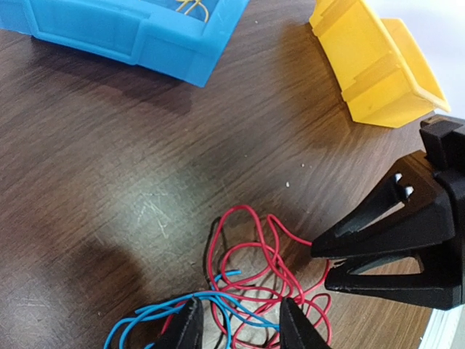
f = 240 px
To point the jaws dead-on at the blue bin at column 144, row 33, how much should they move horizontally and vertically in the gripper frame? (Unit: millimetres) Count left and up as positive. 46, 111
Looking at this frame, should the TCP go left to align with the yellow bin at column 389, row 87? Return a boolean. false
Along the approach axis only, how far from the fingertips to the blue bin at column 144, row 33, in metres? 0.051
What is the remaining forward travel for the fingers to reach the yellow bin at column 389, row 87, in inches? 5.0
